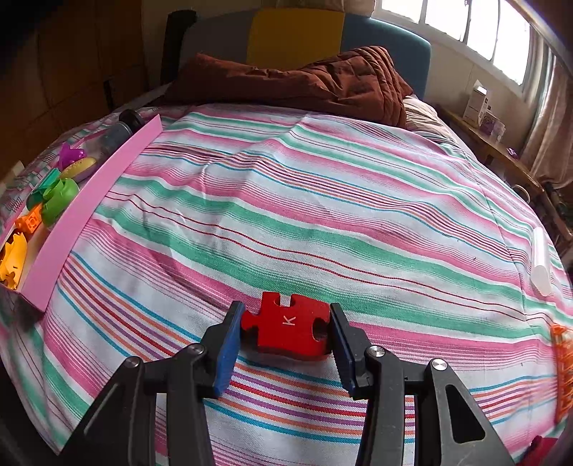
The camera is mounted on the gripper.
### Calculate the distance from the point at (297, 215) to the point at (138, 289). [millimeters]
~128 millimeters

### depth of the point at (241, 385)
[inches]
~3.6 inches

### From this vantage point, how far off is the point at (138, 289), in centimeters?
~11.7 centimeters

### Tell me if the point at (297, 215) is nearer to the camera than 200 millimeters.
Yes

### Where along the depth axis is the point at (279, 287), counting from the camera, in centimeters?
~13.2 centimeters

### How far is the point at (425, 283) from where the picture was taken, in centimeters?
~13.9 centimeters

